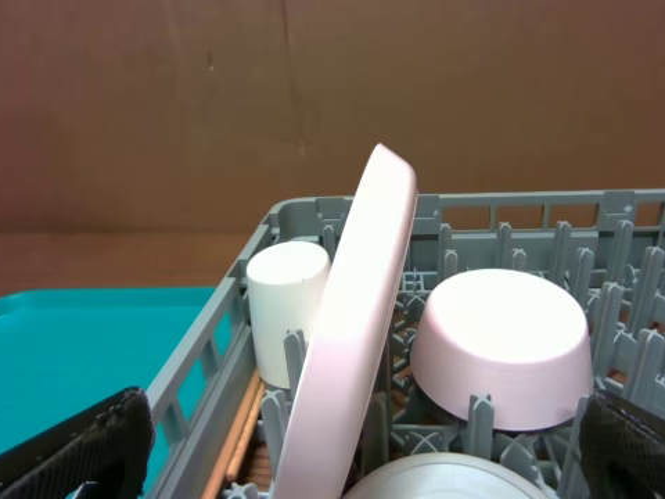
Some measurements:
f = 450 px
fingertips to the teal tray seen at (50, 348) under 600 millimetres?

Yes.

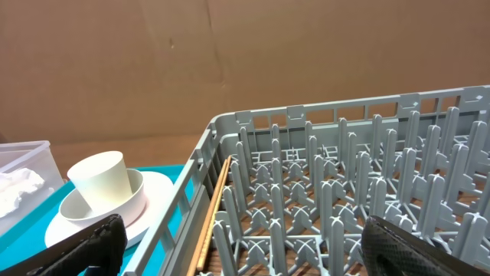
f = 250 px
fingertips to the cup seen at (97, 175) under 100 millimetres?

No.

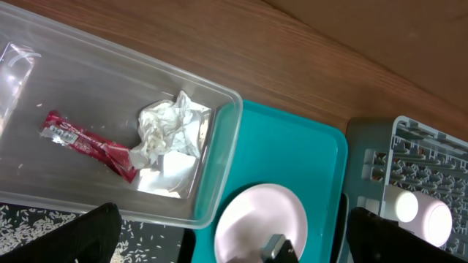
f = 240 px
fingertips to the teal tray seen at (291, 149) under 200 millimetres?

No.

